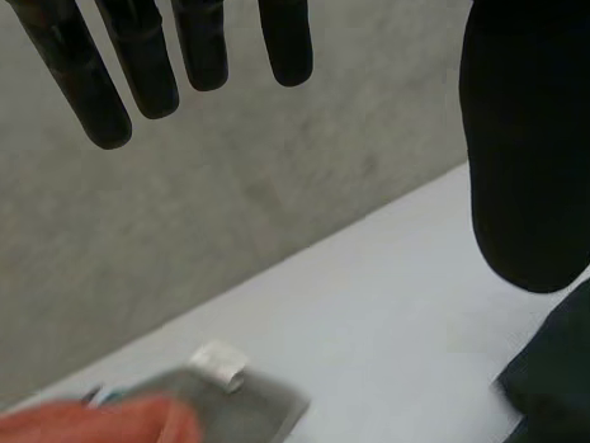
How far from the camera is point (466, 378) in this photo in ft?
1.159

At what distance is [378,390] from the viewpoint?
1.242 feet

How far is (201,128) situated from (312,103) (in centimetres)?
16.9

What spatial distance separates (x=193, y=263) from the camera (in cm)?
69.4

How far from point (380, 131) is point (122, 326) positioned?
0.473m

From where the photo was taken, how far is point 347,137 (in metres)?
0.753

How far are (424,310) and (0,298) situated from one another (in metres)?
0.508

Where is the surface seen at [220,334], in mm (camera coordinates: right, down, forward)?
(-88, 132, 583)

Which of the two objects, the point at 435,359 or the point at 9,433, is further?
the point at 435,359

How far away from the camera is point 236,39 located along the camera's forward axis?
26.49 inches

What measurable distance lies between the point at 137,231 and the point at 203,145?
0.146m

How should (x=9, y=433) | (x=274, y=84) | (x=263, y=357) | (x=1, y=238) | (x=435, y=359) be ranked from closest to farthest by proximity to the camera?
1. (x=9, y=433)
2. (x=435, y=359)
3. (x=263, y=357)
4. (x=1, y=238)
5. (x=274, y=84)

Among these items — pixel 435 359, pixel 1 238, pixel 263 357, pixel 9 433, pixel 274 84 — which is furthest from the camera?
pixel 274 84

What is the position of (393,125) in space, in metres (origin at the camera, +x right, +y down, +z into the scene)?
(0.154, -0.151, 0.781)

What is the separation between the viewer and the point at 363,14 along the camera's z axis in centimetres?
73.6

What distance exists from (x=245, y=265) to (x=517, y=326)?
0.416 meters

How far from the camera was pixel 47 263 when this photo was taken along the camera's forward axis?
624mm

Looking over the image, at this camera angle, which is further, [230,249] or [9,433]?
[230,249]

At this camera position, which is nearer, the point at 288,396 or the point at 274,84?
the point at 288,396

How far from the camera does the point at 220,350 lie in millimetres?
406

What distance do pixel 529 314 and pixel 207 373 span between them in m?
0.257

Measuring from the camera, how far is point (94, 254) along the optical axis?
2.112 ft

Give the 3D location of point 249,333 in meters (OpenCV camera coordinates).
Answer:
(-0.051, 0.124, 0.554)
